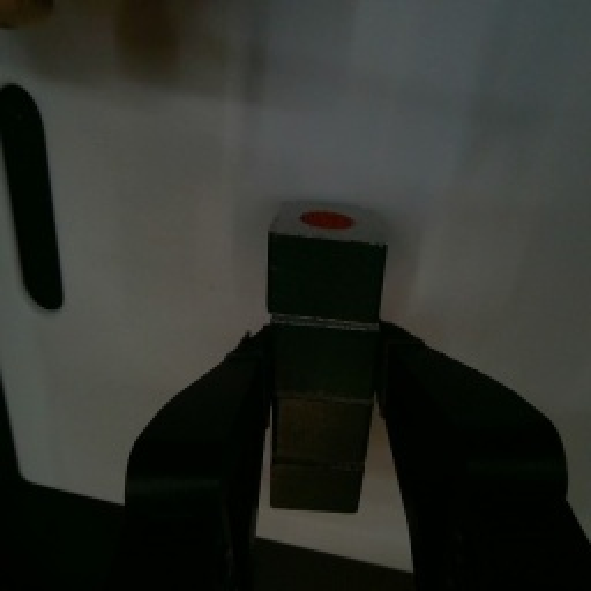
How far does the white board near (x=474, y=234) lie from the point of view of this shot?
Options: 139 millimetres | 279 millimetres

139 millimetres

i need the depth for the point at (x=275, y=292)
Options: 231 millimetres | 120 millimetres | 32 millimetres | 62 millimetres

120 millimetres

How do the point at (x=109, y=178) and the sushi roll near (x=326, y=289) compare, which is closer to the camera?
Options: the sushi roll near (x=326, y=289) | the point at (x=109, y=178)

the sushi roll near (x=326, y=289)

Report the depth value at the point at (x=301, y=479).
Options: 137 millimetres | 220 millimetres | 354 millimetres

137 millimetres

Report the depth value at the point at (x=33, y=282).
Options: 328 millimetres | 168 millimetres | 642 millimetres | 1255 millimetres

168 millimetres

